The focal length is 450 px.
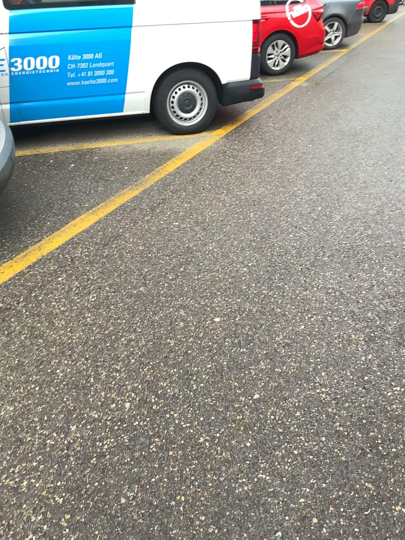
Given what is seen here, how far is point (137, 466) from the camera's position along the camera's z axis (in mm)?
1586

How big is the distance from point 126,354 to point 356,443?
1030mm

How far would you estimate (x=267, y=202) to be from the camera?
11.2 ft

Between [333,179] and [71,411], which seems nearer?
[71,411]

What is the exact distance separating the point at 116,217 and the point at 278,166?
159 centimetres

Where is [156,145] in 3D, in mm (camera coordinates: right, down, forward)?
(-458, -1194, 4516)

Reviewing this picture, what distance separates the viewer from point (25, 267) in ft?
8.72

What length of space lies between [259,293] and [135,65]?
289cm

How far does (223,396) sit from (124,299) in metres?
0.83

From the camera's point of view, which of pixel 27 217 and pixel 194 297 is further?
pixel 27 217

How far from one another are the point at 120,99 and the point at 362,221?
8.65 ft

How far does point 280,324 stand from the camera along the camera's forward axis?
7.29ft

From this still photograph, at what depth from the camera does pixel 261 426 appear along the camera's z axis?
172 cm

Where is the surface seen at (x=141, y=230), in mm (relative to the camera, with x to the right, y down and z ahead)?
(-413, -235, 3074)

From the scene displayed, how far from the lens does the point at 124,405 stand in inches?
71.4

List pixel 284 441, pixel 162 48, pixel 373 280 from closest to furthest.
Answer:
pixel 284 441 < pixel 373 280 < pixel 162 48

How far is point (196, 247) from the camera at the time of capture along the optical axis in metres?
2.87

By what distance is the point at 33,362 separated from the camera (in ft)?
6.61

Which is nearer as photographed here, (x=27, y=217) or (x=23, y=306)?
(x=23, y=306)

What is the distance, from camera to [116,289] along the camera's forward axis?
2488 mm

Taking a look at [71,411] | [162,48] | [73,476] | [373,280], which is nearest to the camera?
[73,476]

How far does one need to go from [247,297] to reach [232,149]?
2360 millimetres

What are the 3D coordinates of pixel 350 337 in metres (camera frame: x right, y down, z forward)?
(0.70, 0.35, 2.13)
